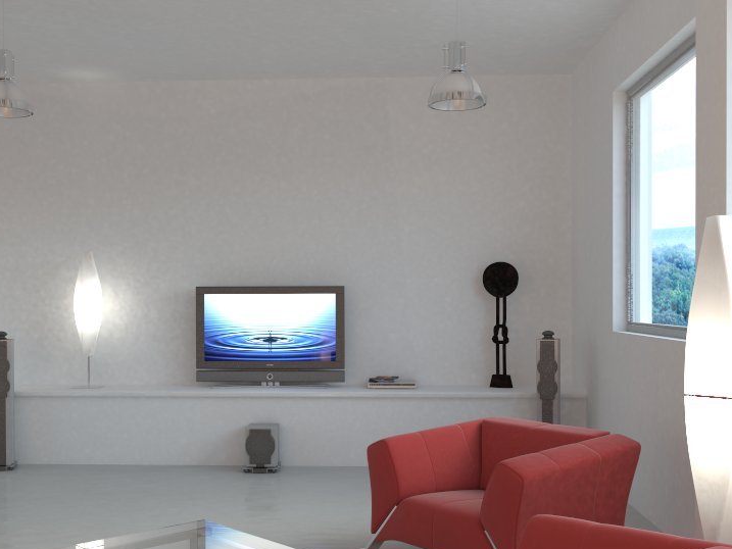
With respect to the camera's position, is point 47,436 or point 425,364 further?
point 425,364

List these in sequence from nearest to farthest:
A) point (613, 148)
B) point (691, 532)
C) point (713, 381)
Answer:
point (713, 381), point (691, 532), point (613, 148)

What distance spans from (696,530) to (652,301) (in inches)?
86.0

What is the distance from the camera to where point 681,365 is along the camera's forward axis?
530 cm

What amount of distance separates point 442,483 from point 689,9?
300 cm

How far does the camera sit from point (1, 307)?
8.48 m

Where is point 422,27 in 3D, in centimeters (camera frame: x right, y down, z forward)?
(42, -186, 693)

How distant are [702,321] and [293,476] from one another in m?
4.39

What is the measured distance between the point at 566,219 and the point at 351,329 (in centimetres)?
221

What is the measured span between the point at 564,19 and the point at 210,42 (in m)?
2.73

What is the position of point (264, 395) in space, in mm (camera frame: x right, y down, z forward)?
(-874, 1046, 7764)

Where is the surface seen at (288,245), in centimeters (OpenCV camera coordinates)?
(-73, -27, 845)

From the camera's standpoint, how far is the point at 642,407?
6.08 meters

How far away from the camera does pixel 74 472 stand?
293 inches

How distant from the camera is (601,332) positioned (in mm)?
7223

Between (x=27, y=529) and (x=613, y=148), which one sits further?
(x=613, y=148)

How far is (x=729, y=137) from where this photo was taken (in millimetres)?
4111

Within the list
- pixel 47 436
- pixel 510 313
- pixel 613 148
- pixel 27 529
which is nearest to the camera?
pixel 27 529

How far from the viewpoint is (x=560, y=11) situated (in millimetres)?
6616

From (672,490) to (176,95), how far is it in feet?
18.3

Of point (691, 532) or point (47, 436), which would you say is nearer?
point (691, 532)

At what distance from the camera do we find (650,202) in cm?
638

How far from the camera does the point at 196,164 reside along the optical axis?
8486 mm
